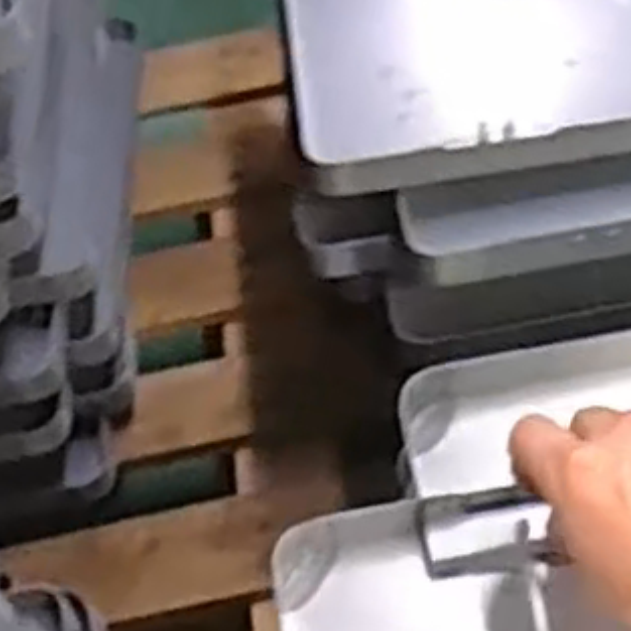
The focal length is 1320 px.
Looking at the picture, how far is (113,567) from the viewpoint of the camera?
93.3 centimetres

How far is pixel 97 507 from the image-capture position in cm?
97.9

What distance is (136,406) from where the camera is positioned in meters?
1.017

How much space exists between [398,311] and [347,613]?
0.965ft

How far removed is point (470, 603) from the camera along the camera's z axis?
1.718ft

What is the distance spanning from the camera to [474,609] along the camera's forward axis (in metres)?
0.523

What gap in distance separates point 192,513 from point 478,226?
1.154ft

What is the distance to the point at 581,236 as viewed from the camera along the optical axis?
721mm

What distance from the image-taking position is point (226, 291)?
1.079 m

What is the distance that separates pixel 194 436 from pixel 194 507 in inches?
2.13

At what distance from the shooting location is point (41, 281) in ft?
2.948

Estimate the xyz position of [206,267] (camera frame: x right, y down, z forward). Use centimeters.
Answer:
(-8.8, -3.9, 110.4)

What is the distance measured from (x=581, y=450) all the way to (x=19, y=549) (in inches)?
24.00

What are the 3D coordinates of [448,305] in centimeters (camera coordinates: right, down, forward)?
(9.0, -0.7, 88.6)

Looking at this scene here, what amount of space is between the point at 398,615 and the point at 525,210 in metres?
0.288

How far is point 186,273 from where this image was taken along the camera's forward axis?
1.103m

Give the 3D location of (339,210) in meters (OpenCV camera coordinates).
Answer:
(0.015, -0.060, 0.762)

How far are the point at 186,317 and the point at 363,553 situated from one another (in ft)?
1.793
